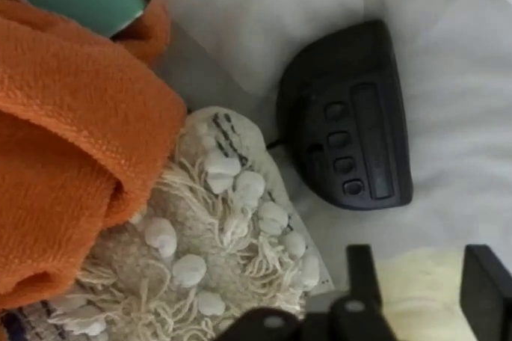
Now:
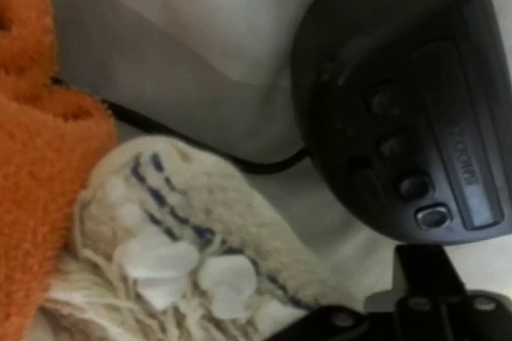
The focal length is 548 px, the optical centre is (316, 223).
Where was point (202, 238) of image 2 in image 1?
[241, 161]
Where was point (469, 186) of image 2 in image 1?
[376, 169]
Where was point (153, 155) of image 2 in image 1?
[225, 114]
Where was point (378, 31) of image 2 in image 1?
[336, 74]
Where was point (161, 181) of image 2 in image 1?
[229, 127]
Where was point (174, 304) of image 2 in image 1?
[225, 191]
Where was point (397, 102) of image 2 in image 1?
[342, 114]
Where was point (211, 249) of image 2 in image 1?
[246, 167]
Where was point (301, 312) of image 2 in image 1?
[282, 214]
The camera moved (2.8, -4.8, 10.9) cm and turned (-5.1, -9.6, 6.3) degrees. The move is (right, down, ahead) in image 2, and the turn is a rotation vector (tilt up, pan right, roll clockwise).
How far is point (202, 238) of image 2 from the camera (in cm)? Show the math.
In image 1: (241, 161)
Lens distortion: small
With the camera's turn undone = (241, 161) rotated by (5.1, 9.6, -6.3) degrees = (324, 115)
Parallax in y = 115 - 238 = -123 px
Pixels from centre = 115 - 223 = -108 px
Depth = (focal length * move down - pixels from centre * move ahead) / parallax = (548 * (-4.8) - (-108) * 10.9) / (-123) = (-2630.4 - (-1177.2)) / (-123) = -1453.2 / (-123) = 11.8 cm
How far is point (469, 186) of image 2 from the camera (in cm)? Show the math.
In image 1: (376, 169)
Lens distortion: small
With the camera's turn undone = (376, 169) rotated by (5.1, 9.6, -6.3) degrees = (463, 105)
Parallax in y = 105 - 186 = -81 px
Pixels from centre = 105 - 223 = -118 px
Depth = (focal length * move down - pixels from centre * move ahead) / parallax = (548 * (-4.8) - (-118) * 10.9) / (-81) = (-2630.4 - (-1286.2)) / (-81) = -1344.2 / (-81) = 16.6 cm
